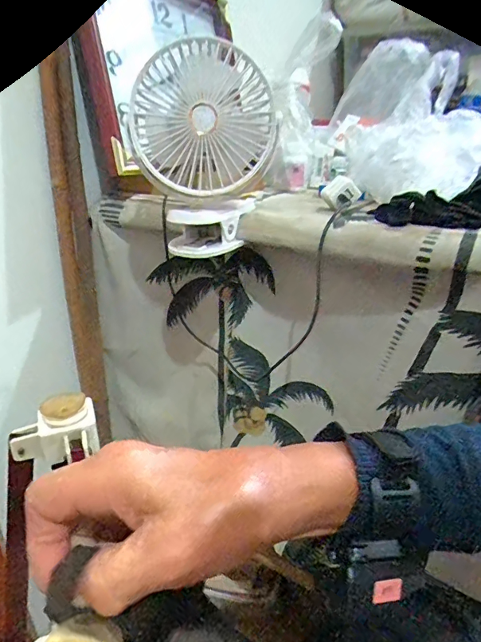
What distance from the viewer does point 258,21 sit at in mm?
1001

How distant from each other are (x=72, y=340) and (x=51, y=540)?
47.0 cm

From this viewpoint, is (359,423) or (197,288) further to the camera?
(197,288)

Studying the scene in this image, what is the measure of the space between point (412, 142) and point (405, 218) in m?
0.114

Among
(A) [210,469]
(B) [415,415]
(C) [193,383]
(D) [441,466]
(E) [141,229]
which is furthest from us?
(C) [193,383]

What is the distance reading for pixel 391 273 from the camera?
0.430m

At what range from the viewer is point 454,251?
0.393m

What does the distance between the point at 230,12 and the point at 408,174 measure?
2.704ft

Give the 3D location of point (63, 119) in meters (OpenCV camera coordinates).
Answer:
(-0.232, -0.265, 0.584)

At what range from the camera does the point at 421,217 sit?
43.7 cm

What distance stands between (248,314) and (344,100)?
1.775 ft

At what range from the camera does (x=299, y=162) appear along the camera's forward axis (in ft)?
2.425

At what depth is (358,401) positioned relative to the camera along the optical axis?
51.6 centimetres

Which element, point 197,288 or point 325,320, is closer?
point 325,320

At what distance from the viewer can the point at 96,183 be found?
663 mm

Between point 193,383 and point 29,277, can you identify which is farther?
point 193,383

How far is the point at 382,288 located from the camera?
44.8 cm

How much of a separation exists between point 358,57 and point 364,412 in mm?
976

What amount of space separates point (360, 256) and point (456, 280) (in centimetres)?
8.9

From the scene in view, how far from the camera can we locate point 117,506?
0.719 ft

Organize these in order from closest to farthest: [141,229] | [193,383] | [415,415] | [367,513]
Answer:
[367,513], [415,415], [141,229], [193,383]

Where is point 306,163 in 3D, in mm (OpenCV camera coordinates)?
(111, -263, 747)

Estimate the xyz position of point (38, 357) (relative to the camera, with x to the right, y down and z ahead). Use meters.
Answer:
(-0.290, 0.052, 0.640)
